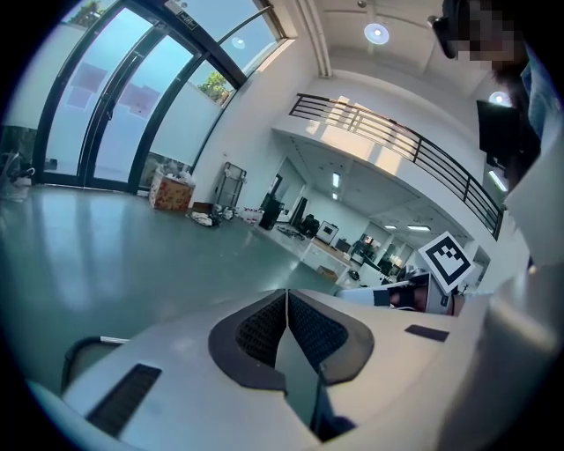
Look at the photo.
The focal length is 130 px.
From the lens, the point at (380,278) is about 4.14 m away.
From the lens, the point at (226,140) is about 2.13 m away.
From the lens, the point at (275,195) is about 5.23 m away.
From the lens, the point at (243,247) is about 2.01 m away.
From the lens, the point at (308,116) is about 2.60 m away.
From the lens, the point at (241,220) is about 3.14 m away.
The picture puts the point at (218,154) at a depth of 2.17 m.
